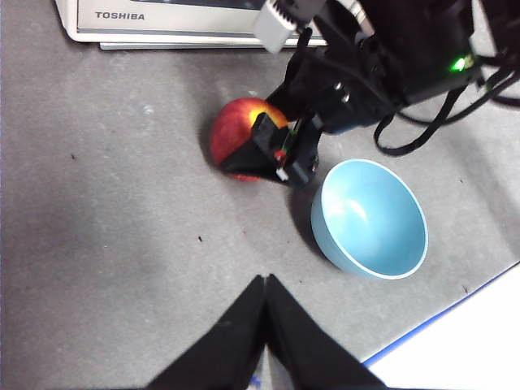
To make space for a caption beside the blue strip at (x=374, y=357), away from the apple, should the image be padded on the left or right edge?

right

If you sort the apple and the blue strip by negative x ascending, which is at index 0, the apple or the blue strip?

the blue strip

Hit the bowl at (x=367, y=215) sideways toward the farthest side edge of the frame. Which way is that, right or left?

left

